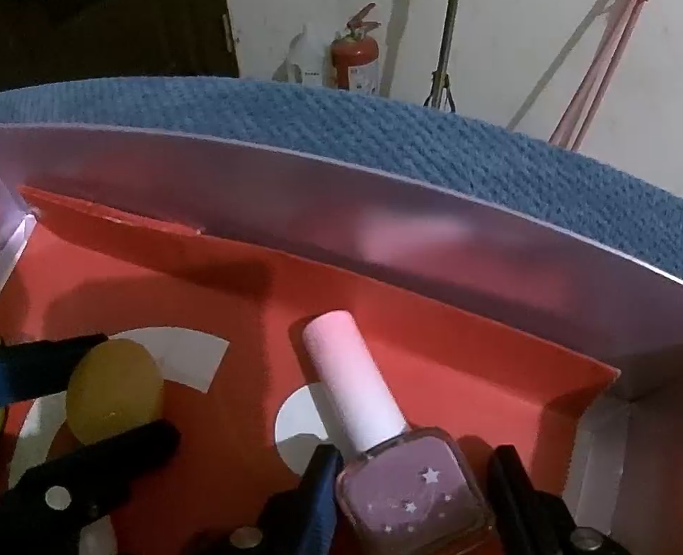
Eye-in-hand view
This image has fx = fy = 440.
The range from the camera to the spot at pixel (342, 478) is 10 cm.
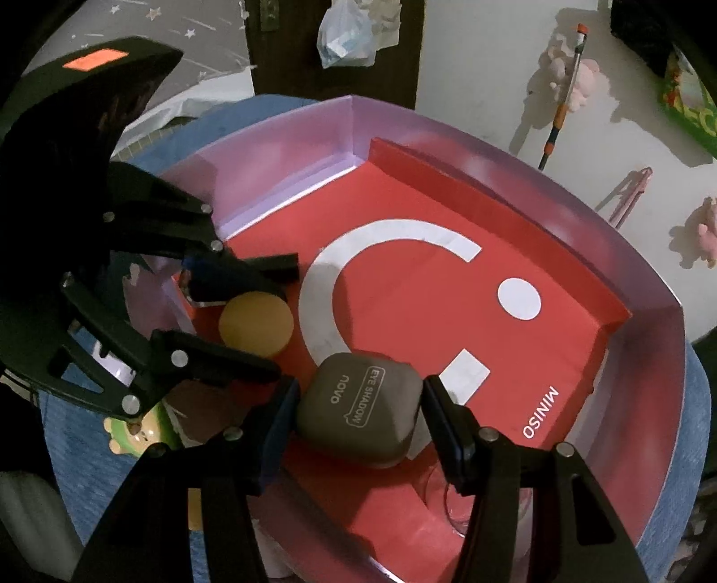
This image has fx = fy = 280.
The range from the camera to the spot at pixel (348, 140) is 23 cm.
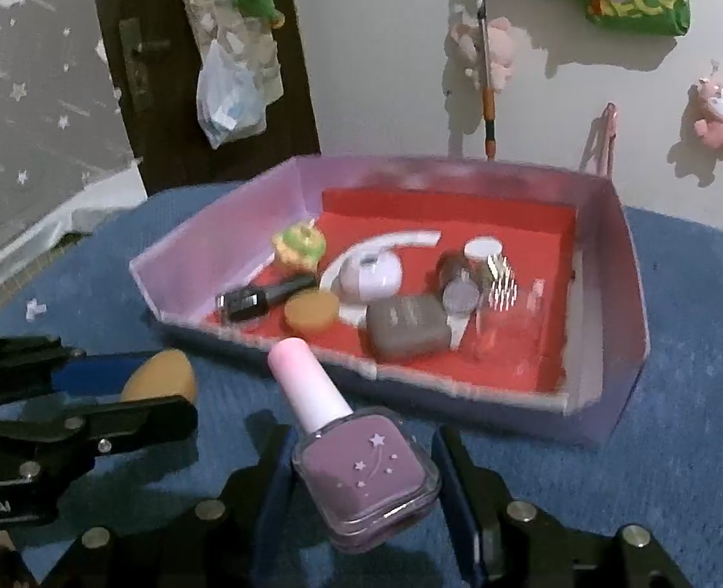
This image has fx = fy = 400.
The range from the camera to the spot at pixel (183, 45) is 85 cm.
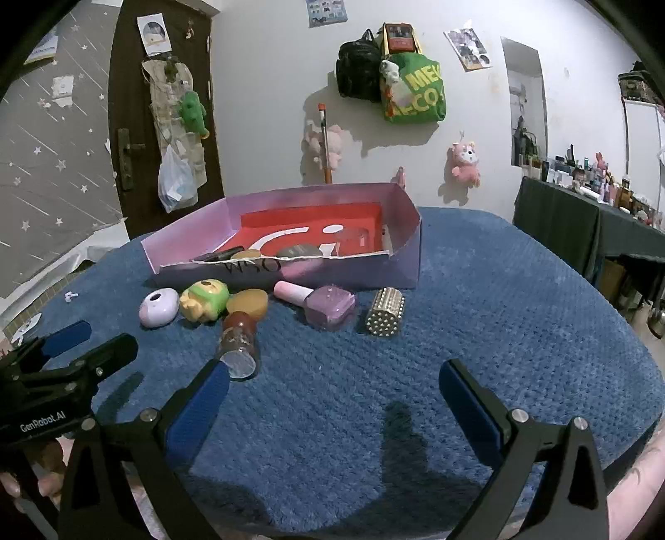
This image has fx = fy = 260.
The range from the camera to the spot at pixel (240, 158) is 131 cm.
